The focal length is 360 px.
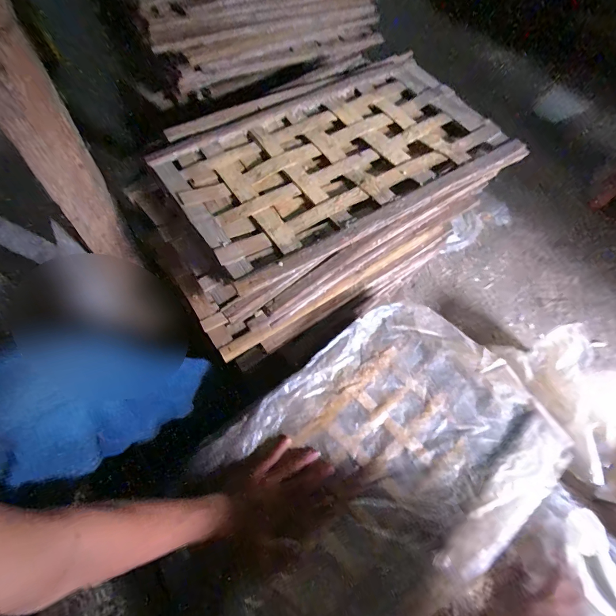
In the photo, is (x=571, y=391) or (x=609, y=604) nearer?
(x=609, y=604)

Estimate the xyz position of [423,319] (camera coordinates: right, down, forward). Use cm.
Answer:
(23.2, 2.4, 72.1)

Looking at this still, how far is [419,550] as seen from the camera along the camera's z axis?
51.9cm

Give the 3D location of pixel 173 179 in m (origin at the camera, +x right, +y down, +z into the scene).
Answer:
(-0.224, -0.215, 0.600)

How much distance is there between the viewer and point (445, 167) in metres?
0.609

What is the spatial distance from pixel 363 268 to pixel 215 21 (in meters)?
0.576

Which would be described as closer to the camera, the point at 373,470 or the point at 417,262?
the point at 373,470

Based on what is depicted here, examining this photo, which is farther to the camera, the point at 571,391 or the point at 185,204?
the point at 571,391

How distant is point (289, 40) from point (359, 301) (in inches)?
25.69

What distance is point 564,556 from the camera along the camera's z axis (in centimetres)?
61.7

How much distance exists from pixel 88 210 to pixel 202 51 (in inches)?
15.97

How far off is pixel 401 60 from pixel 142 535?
941 millimetres

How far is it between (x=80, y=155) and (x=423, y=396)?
0.697 meters

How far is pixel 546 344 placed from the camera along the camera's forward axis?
80.4 centimetres

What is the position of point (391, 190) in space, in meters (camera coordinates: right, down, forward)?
(0.137, -0.192, 0.586)

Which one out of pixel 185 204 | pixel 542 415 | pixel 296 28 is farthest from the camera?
pixel 296 28

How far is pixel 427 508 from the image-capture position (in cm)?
53.9

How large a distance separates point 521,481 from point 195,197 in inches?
26.47

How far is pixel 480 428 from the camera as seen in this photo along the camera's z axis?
0.605m

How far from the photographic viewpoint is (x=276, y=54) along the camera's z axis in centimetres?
84.8

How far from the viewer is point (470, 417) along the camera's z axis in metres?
0.616

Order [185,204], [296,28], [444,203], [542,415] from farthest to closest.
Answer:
[296,28], [444,203], [542,415], [185,204]

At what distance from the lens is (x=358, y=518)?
54.8 centimetres
